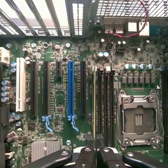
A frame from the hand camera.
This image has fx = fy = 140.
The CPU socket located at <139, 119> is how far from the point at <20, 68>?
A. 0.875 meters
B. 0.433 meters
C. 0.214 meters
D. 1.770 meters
C
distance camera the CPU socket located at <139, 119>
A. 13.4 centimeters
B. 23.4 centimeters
B
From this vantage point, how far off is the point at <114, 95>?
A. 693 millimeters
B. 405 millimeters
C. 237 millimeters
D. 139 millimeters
C
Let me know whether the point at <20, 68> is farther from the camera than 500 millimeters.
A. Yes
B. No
B
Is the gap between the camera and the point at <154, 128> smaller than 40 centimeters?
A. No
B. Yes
B
